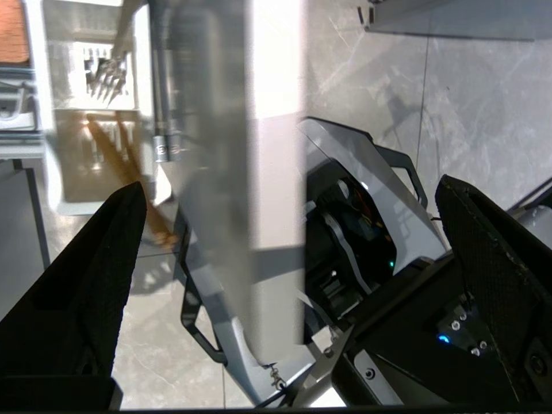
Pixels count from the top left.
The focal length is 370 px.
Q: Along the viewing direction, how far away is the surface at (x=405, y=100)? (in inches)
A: 41.9in.
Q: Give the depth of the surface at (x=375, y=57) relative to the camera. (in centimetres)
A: 99.2cm.
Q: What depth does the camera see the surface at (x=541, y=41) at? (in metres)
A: 1.177m.
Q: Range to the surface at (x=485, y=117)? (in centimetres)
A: 117.8cm.
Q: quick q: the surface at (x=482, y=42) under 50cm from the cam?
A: No.
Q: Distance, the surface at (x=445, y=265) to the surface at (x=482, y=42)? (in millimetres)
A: 964mm.
